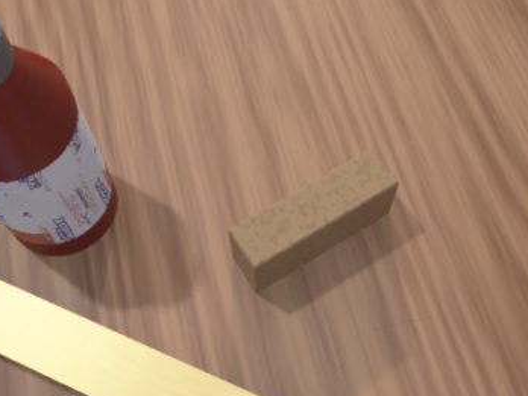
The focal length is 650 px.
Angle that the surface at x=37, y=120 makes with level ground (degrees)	60
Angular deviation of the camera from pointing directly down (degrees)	27
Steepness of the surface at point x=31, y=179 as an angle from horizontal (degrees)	90
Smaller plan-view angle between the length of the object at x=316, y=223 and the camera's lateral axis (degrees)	32
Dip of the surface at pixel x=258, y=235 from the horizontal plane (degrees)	0
